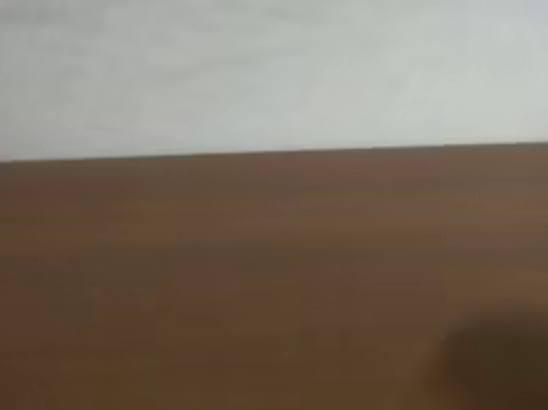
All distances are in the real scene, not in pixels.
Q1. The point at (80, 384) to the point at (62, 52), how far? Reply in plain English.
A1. The Euclidean distance from the point at (80, 384) to the point at (62, 52) measures 31.2 cm.

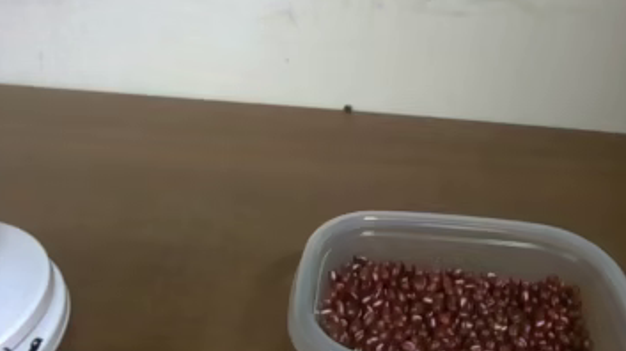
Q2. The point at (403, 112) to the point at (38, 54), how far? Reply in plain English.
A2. The Euclidean distance from the point at (403, 112) to the point at (38, 54) measures 39.5 cm.

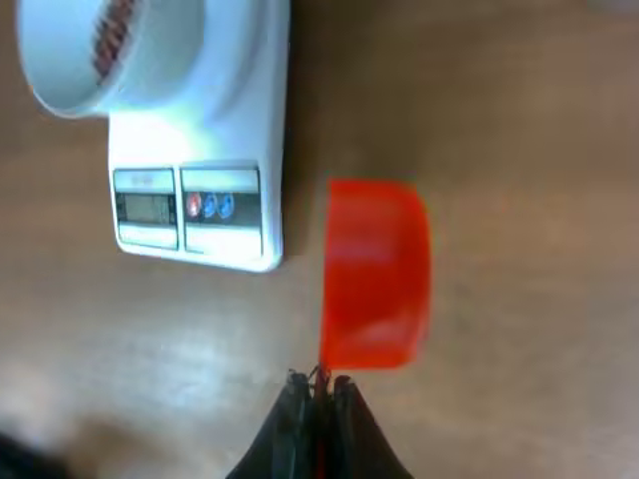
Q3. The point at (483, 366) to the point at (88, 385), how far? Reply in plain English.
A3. The Euclidean distance from the point at (483, 366) to the point at (88, 385) measures 34.8 cm.

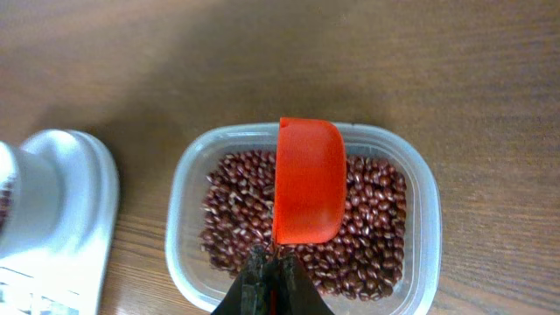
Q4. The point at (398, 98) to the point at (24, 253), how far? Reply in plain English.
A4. The Euclidean distance from the point at (398, 98) to the point at (24, 253) measures 36.6 cm.

